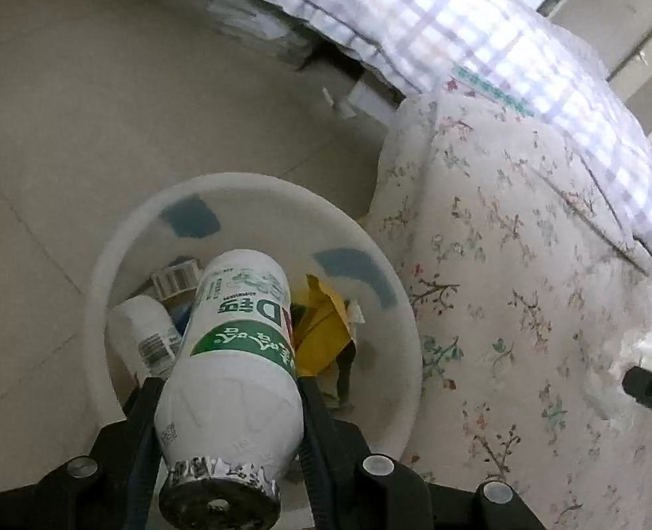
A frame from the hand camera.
**depth from camera for the spot at pixel (421, 358)
[inches] A rough figure will do.**
8 in

**Distance of the floral sheet at (511, 302) from the lens? [inches] A rough figure will do.**
10 in

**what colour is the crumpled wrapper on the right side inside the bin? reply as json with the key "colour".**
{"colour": "yellow"}

**How far away does the spot at pixel (518, 139) sit from the point where this was shot? [inches] A rough figure will do.**
14 in

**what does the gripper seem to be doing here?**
it seems to be dropping a bottle into a bin, or picking it out of one.

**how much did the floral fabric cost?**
i can't tell the price of the floral fabric from a photo.

**What margin of depth does the spot at pixel (540, 399) have over the white round bin at (112, 269)? [inches] A rough figure will do.**
3 in

